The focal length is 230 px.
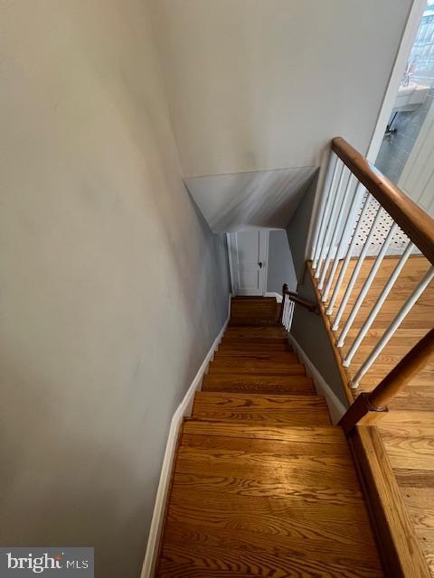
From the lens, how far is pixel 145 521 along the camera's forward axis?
893mm

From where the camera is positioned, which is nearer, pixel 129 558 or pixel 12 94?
pixel 12 94

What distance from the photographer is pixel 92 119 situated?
2.03 ft

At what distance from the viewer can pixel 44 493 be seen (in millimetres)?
476

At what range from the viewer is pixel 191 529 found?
0.98m

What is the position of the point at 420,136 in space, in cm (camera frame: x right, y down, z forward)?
(180, -135, 204)

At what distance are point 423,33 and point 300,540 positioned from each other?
3813 mm

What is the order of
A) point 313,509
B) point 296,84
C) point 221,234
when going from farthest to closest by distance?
point 221,234, point 296,84, point 313,509

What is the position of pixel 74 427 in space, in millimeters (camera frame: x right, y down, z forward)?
(-340, 332, 552)

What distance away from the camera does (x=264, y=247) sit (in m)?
4.01

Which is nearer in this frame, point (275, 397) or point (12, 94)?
point (12, 94)

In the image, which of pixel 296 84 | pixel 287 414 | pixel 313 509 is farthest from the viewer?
pixel 287 414

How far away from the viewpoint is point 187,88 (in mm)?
1233

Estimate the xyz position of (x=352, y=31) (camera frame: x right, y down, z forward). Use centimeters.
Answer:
(60, -116, 103)

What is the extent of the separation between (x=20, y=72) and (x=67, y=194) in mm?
209

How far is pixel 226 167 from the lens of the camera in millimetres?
1583

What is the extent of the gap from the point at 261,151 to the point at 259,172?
0.50 feet

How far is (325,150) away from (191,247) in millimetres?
1057

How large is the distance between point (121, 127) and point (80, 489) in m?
1.05

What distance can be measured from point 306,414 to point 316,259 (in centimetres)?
113

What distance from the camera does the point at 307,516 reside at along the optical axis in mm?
955

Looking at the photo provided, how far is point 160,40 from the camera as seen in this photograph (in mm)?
1081
